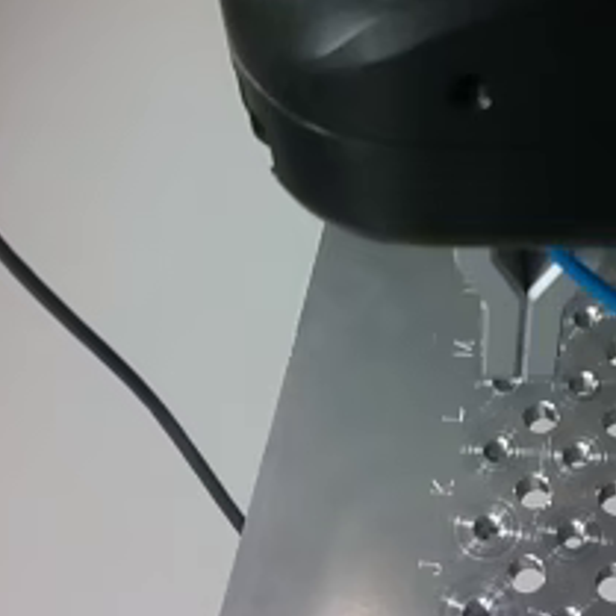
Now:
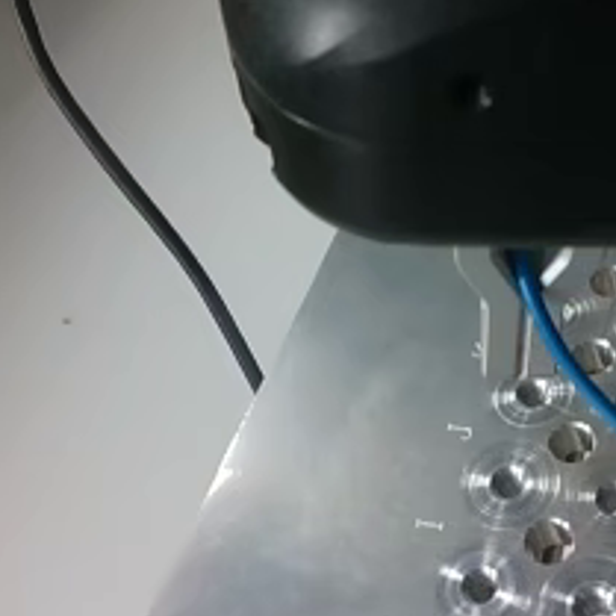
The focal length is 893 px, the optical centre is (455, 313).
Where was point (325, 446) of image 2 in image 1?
[315, 588]
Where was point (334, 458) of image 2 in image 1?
[325, 599]
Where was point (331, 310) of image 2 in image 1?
[297, 450]
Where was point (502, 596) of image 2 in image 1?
out of view
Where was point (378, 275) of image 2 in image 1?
[335, 413]
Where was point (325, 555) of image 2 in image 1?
out of view
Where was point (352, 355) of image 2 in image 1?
[324, 496]
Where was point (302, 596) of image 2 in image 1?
out of view
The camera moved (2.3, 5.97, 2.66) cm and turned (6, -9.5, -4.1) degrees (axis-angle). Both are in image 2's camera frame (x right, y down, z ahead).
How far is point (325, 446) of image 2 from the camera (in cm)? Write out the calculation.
Match in image 1: (315, 588)
Lens distortion: small
With the camera's turn undone = (315, 588) rotated by (-6, 9.5, 4.1) degrees = (439, 684)
Shift in y = 684 - 446 = 238 px
Pixels from centre = 684 - 313 = 371 px
Depth = (focal length * move down - pixels from centre * move ahead) / shift = (893 * 5.97 - 371 * 2.66) / 238 = (5331.21 - 986.86) / 238 = 4344.35 / 238 = 18.3 cm
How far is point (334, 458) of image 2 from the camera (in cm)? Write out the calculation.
Match in image 1: (325, 599)
Lens distortion: small
With the camera's turn undone = (325, 599) rotated by (-6, 9.5, 4.1) degrees = (448, 697)
Shift in y = 697 - 458 = 239 px
Pixels from centre = 697 - 313 = 384 px
Depth = (focal length * move down - pixels from centre * move ahead) / shift = (893 * 5.97 - 384 * 2.66) / 239 = (5331.21 - 1021.44) / 239 = 4309.77 / 239 = 18.0 cm
